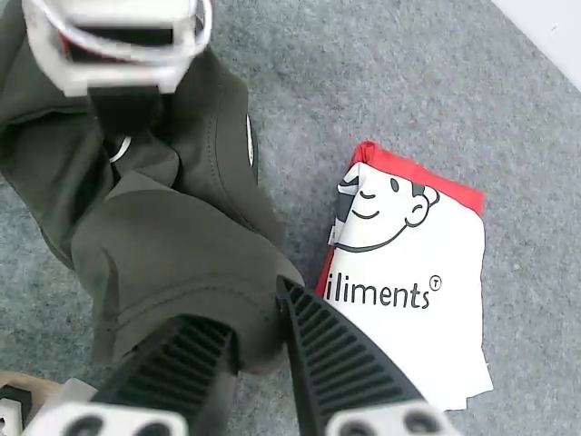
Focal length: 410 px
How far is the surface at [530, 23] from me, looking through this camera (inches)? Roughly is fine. About 19 in.
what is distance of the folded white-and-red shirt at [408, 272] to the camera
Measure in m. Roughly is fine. About 0.30 m.
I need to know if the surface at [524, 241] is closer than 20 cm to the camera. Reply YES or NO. NO.
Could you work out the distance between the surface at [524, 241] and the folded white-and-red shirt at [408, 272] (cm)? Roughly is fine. About 21 cm.
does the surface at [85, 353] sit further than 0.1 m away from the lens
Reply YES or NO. YES.
